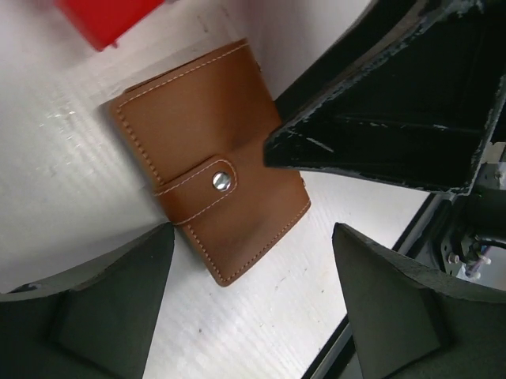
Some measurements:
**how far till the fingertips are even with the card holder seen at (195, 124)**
roughly 0.032 meters

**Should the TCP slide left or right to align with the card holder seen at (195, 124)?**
left

